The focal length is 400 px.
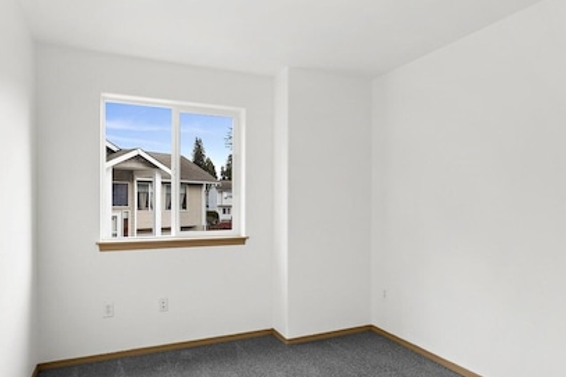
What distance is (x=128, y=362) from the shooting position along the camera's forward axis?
10.2 feet

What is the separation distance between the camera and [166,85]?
3.47 m

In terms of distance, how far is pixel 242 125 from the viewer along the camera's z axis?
3.83 meters

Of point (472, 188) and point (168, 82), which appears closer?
point (472, 188)

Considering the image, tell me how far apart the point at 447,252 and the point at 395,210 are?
2.18 ft

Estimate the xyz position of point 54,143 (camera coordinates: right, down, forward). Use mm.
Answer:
(-1756, -337, 3097)

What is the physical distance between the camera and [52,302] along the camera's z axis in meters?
3.04

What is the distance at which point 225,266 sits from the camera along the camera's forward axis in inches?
143

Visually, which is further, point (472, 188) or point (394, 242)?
point (394, 242)

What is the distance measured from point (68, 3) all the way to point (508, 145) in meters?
2.91

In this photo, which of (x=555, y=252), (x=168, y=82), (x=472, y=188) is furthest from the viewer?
(x=168, y=82)

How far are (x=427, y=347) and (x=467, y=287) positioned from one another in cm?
69

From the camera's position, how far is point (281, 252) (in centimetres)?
366

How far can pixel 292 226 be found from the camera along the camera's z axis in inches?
141

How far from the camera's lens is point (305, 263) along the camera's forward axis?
3.63 metres

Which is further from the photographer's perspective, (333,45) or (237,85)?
(237,85)

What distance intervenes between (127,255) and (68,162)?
0.86 metres

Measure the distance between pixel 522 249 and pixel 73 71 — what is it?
137 inches

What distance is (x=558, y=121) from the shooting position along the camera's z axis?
2382 mm

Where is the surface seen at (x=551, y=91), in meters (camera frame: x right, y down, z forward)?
(1.59, -0.57, 2.42)

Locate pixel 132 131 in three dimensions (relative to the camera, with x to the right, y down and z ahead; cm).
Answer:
(-130, -49, 348)

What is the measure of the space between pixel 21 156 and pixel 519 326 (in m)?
3.33

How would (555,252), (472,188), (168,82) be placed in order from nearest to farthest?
(555,252), (472,188), (168,82)
